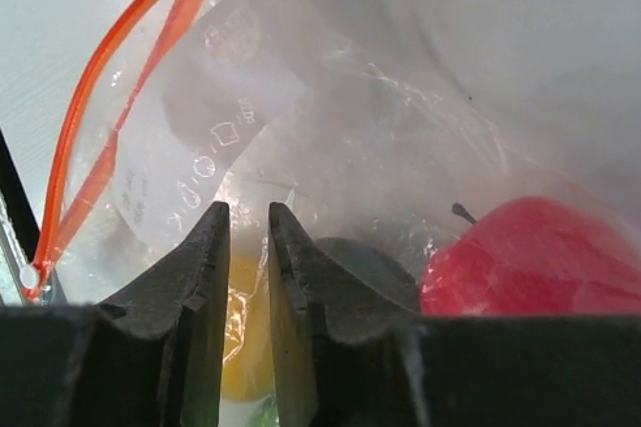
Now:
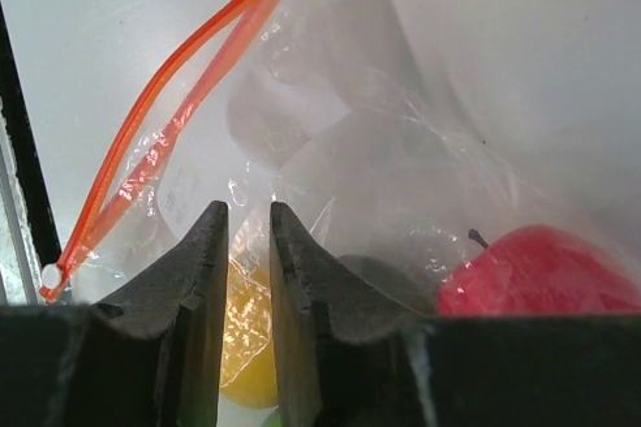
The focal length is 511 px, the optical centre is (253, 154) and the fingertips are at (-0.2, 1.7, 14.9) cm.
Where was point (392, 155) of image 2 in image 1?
[361, 127]
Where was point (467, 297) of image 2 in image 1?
[452, 280]
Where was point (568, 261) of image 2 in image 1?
[563, 239]
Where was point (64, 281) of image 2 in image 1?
[42, 280]
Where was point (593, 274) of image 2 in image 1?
[590, 253]
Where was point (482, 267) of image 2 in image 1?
[469, 248]
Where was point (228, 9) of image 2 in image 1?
out of view
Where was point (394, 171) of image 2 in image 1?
[363, 145]
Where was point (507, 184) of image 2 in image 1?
[494, 147]
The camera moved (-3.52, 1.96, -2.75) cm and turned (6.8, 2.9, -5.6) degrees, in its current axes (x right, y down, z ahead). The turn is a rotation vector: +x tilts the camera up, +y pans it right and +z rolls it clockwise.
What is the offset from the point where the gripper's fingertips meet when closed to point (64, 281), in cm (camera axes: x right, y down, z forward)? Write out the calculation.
Match in image 1: (42, 280)
Lens distortion: small
Corrected for the turn = (42, 280) rotated by (-6.8, -2.9, 5.6) degrees = (-12, 326)
Disparity in x = -12 − 64 = -76 px
Pixels from centre = -12 − 253 = -265 px
Depth = (focal length × move right − pixels from centre × move ahead) / disparity = (511 × (-3.52) − (-265) × (-2.75)) / (-76) = (-1798.72 − 728.75) / (-76) = -2527.47 / (-76) = 33.3 cm
Right of the camera = (x − centre x) × depth / focal length = (64 − 253) × 33.3 / 511 = -12.3 cm
Down from the camera = (y − centre y) × depth / focal length = (281 − 154) × 33.3 / 511 = 8.3 cm
Offset = (right, down, depth) − fingertips = (-12.3, 8.3, 33.3) − (-0.2, 1.7, 14.9) = (-12.1, 6.6, 18.4) cm
If I closed now, would that point be between the fingertips? no
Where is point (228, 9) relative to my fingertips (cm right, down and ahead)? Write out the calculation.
Match in image 1: out of view, so can't triangulate
Estimated depth ≈ 26.6 cm
Right of the camera = (x − centre x) × depth / focal length = (228 − 253) × 26.6 / 511 = -1.3 cm
Down from the camera = (y − centre y) × depth / focal length = (9 − 154) × 26.6 / 511 = -7.5 cm
Offset = (right, down, depth) − fingertips = (-1.3, -7.5, 26.6) − (-0.2, 1.7, 14.9) = (-1.1, -9.2, 11.7) cm
If I closed now, would that point be between the fingertips? no
